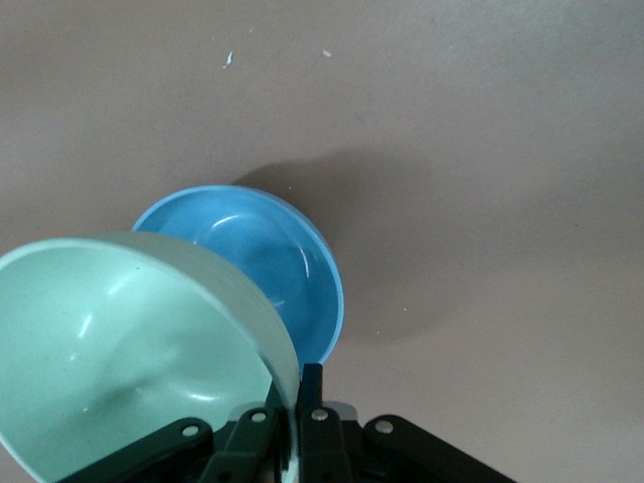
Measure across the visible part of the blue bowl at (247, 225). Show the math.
Actual span ≈ 11.5 cm
Opposite edges: (181, 191), (342, 324)
Span in pixels = √((342 - 181)² + (324 - 191)²) = 209 px
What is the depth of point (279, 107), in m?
0.234
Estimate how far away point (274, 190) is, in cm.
25.2
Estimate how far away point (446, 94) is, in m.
0.218
